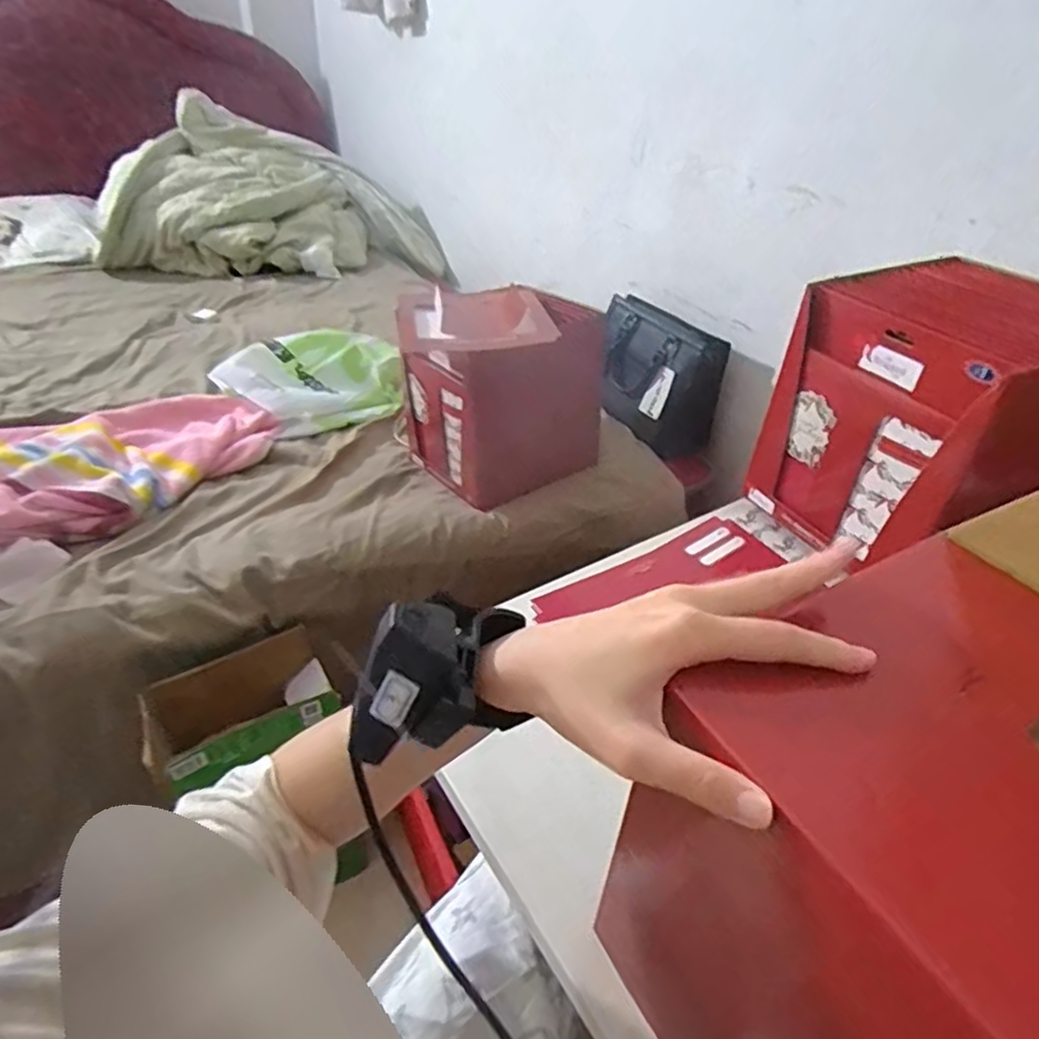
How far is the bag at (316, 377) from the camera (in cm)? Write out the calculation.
Opposite edges: (219, 391), (397, 349)
Real span ≈ 32.3 cm
Apparent span = √((397 − 219)² + (391 − 349)²) = 183 px
Focal length ≈ 660 px
Depth = focal length × real span ÷ apparent span = 660 × 32.3 ÷ 183 = 116.5 cm
